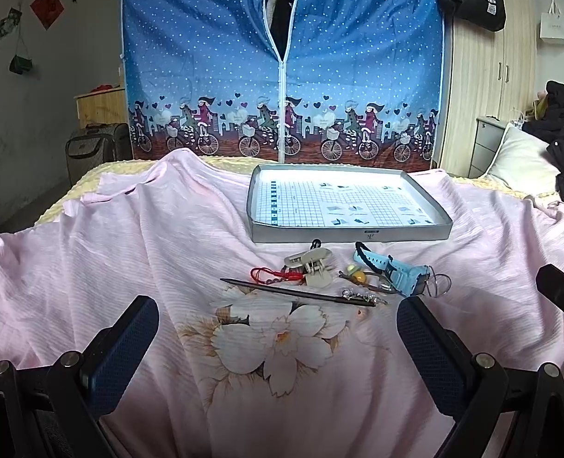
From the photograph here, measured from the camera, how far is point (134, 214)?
0.40m

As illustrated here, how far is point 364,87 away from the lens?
3.498 feet

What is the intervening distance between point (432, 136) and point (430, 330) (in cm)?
142.6

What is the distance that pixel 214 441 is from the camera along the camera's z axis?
0.16 meters

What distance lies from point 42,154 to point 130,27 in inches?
55.08

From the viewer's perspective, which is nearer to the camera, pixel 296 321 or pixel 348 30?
pixel 296 321

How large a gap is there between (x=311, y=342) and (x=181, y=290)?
5.23 inches

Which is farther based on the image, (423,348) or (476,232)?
(476,232)

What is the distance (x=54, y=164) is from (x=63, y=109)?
1.586 feet

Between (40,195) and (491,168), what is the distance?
2.80 m

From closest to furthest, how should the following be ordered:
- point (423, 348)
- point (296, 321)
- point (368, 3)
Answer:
point (423, 348) < point (296, 321) < point (368, 3)

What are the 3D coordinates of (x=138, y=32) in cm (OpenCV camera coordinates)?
(-66.4, -90.3, 95.5)

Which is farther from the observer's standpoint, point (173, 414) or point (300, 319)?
point (300, 319)

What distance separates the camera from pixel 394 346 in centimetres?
23.0

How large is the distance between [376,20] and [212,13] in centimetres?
71.1

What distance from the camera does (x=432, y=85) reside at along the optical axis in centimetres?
107.6

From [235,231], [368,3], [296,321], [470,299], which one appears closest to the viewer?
[296,321]

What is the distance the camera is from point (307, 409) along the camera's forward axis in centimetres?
18.4

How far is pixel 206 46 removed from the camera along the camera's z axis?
1.00 metres

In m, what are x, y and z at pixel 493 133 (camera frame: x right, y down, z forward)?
(1.050, -0.455, 1.056)

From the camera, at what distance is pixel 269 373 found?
0.20 m

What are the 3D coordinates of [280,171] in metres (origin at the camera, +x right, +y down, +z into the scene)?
(-0.003, -0.127, 0.618)

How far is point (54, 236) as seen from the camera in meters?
0.32
